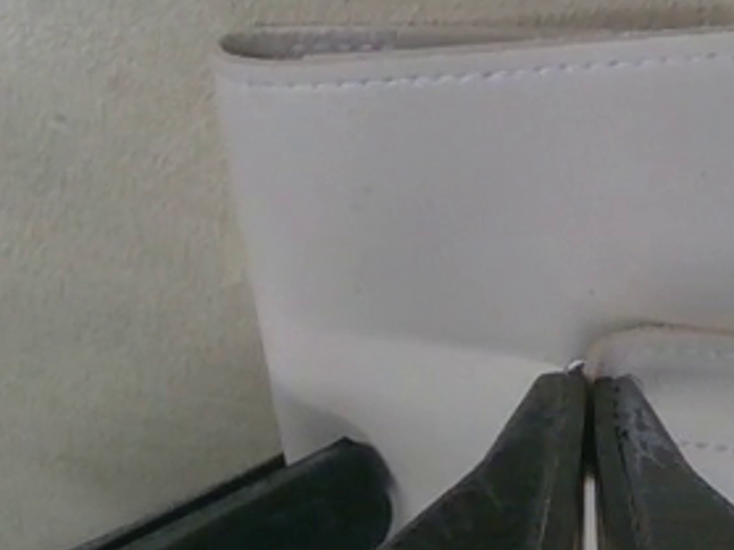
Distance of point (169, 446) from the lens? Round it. about 20 cm
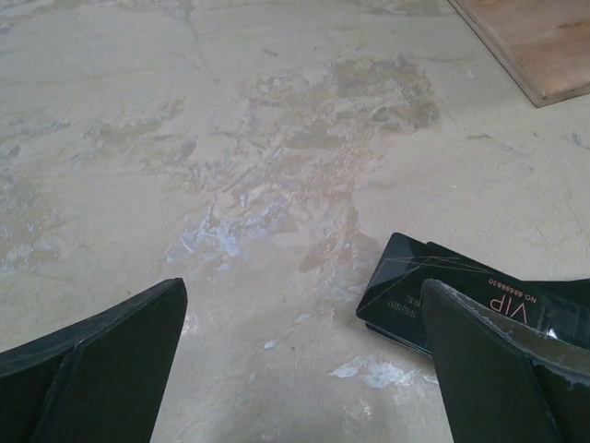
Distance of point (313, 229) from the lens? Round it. about 24 cm
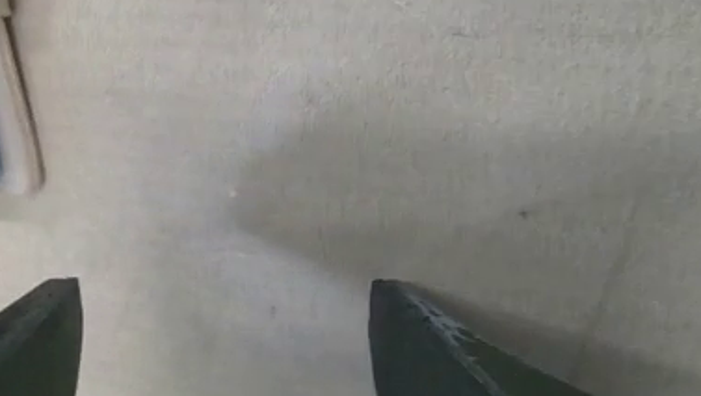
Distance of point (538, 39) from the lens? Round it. about 13 cm
